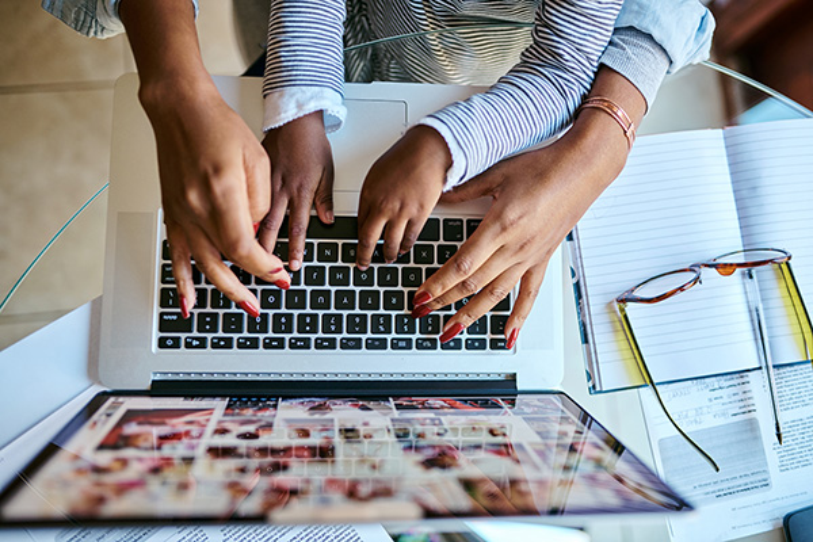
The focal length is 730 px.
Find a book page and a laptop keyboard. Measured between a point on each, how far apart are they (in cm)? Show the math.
Book page: pixel (656, 241), depth ≈ 62.7 cm
Laptop keyboard: pixel (332, 301), depth ≈ 55.1 cm
Gap in the image plane ≈ 27.4 cm
Depth gap = 62.7 - 55.1 = 7.6 cm
Straight-line distance = √(gap in the image plane² + depth gap²) = √(27.4² + 7.6²) = 28.4 cm
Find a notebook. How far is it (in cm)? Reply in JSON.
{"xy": [313, 290], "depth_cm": 55.0}
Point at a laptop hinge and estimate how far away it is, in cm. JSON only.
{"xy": [332, 384], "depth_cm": 54.7}
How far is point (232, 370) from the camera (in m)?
0.543
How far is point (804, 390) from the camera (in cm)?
65.4
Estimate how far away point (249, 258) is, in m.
0.485
